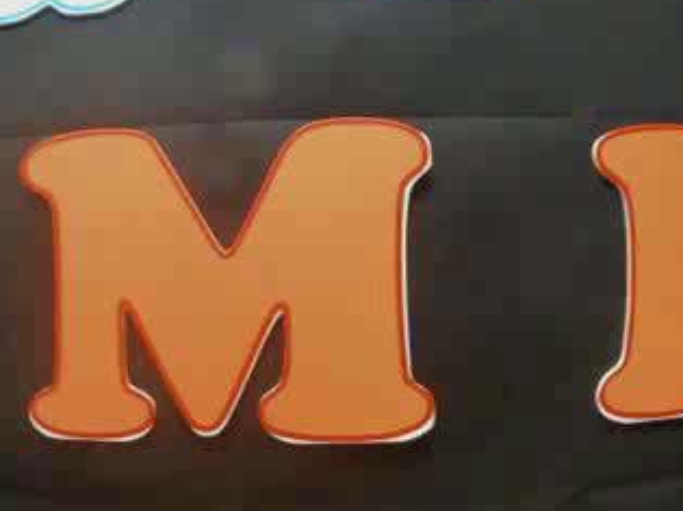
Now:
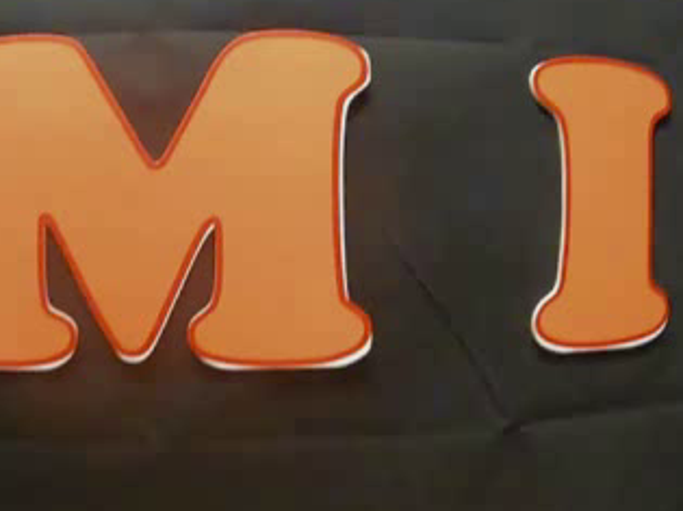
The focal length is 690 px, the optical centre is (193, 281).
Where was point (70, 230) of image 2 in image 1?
[147, 315]
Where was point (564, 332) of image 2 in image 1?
[630, 403]
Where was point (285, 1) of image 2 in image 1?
[348, 83]
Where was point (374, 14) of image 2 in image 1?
[435, 92]
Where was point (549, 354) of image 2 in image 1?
[614, 425]
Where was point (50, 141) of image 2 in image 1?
[127, 231]
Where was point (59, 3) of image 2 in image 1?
[131, 91]
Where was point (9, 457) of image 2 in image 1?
out of view
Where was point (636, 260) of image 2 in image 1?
out of view
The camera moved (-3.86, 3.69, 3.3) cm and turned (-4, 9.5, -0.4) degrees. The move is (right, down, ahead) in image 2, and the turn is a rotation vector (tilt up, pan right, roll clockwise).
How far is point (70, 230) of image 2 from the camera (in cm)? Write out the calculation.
Match in image 1: (147, 315)
Lens distortion: too large to triangulate
Estimated depth: about 57.5 cm
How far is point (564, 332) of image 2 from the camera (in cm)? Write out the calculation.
Match in image 1: (630, 403)
Lens distortion: too large to triangulate
Estimated depth: about 57.5 cm
